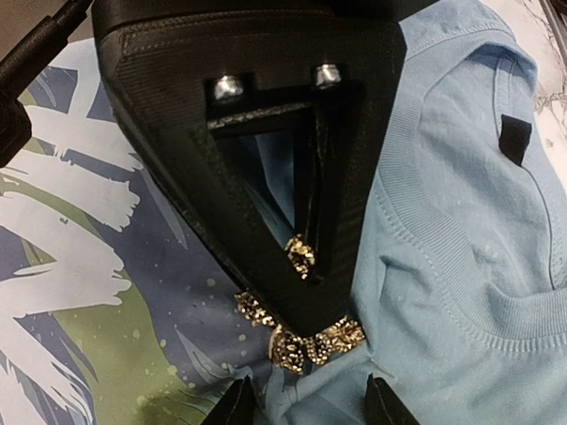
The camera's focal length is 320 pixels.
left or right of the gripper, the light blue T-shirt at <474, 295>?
It's right for the light blue T-shirt at <474, 295>.

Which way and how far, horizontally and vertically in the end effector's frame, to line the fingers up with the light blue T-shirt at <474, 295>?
Go 6.1 cm right and 2.1 cm up.

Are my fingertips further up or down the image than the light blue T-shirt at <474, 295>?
In the image, the fingertips appear further down.

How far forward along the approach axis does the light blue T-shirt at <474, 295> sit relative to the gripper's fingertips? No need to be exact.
Roughly 1 inch ahead of the tips.

